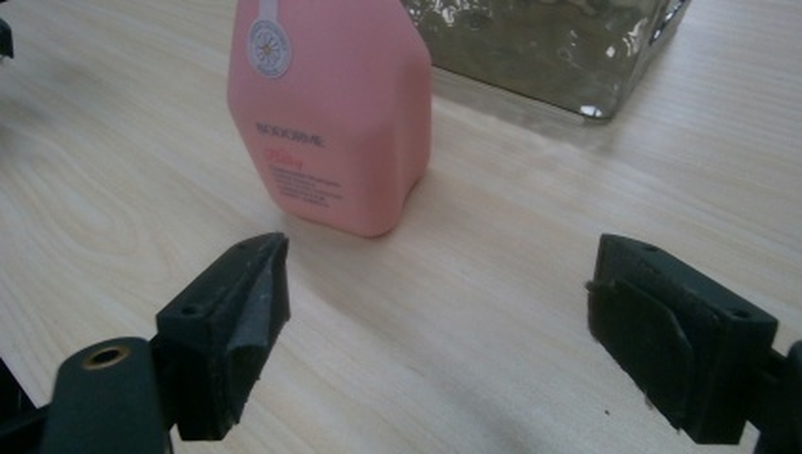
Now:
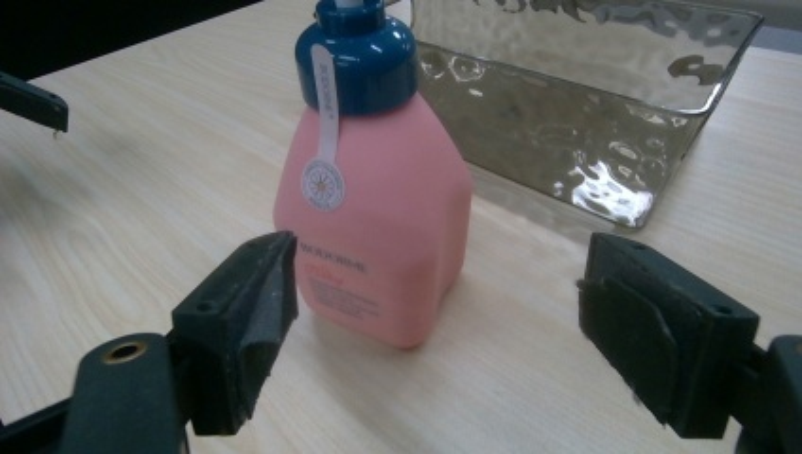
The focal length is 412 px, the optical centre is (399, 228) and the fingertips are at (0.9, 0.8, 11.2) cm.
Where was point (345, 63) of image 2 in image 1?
out of view
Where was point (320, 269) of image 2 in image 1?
[279, 152]
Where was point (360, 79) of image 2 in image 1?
out of view
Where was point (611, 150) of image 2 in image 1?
[575, 35]
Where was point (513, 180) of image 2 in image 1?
[482, 82]
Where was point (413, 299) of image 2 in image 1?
[373, 177]
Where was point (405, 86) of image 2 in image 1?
out of view
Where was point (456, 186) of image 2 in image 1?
[412, 58]
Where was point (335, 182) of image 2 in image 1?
[281, 43]
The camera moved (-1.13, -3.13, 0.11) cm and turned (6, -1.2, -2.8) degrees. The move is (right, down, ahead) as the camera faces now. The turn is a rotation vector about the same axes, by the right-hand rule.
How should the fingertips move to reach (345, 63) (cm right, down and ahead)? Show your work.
Same point in image 1: out of view, so can't triangulate
Estimated depth ≈ 11.5 cm
Right of the camera = (x - centre x) × depth / focal length = (345 - 399) × 11.5 / 412 = -1.5 cm
Down from the camera = (y - centre y) × depth / focal length = (63 - 228) × 11.5 / 412 = -4.6 cm
From the fingertips = (right, down, depth) - fingertips = (-1.5, -4.6, 11.5) - (0.9, 0.8, 11.2) = (-2.4, -5.4, 0.3) cm
Between the fingers? no
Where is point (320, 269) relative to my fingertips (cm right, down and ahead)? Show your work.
Same point in image 1: (279, 152)
Lens distortion: small
With the camera's turn undone = (279, 152) rotated by (-6, 1.2, 2.8) degrees = (293, 191)
Shift in y = 191 - 269 = -78 px
Pixels from centre = 191 - 228 = -37 px
Depth = (focal length × move down - pixels from centre × move ahead) / shift = (412 × (-3.13) - (-37) × 0.11) / (-78) = (-1289.56 - (-4.07)) / (-78) = -1285.49 / (-78) = 16.5 cm
Right of the camera = (x - centre x) × depth / focal length = (320 - 399) × 16.5 / 412 = -3.2 cm
Down from the camera = (y - centre y) × depth / focal length = (269 - 228) × 16.5 / 412 = 1.6 cm
From the fingertips = (right, down, depth) - fingertips = (-3.2, 1.6, 16.5) - (0.9, 0.8, 11.2) = (-4.1, 0.8, 5.3) cm
Between the fingers? no
